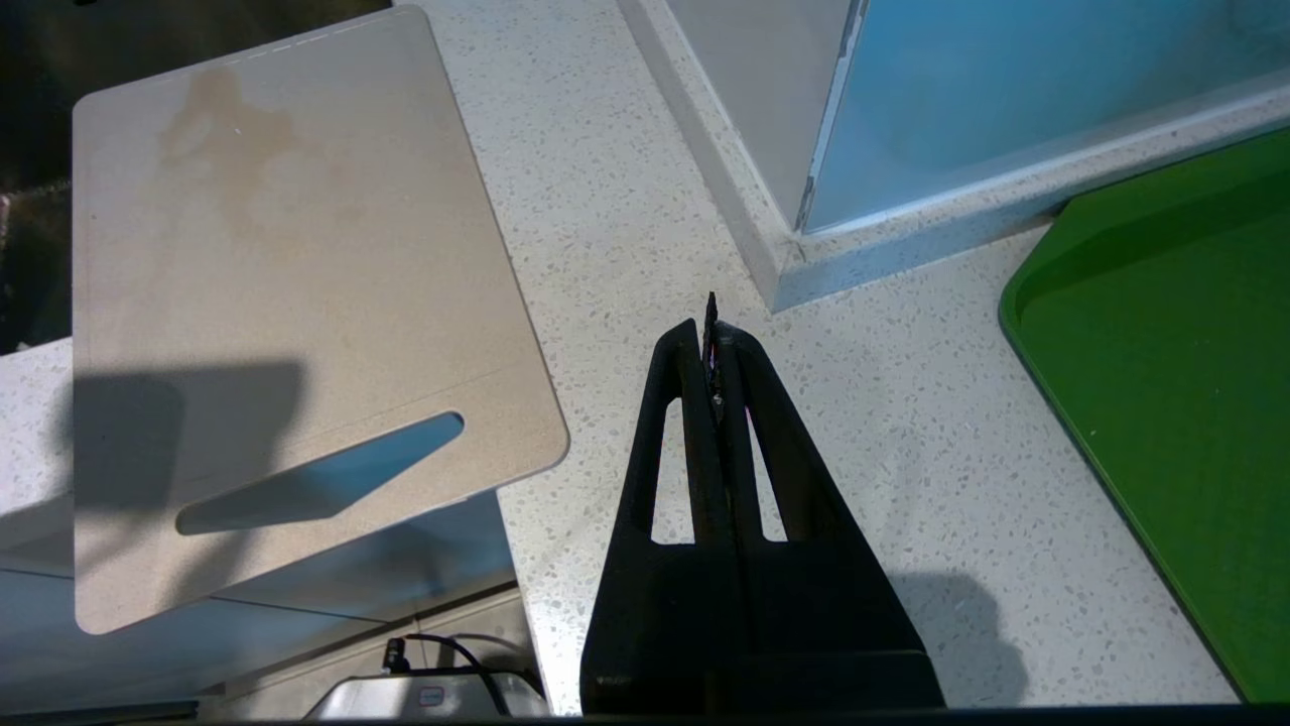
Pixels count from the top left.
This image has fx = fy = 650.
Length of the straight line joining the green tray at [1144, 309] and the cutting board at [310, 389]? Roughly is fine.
about 46 centimeters
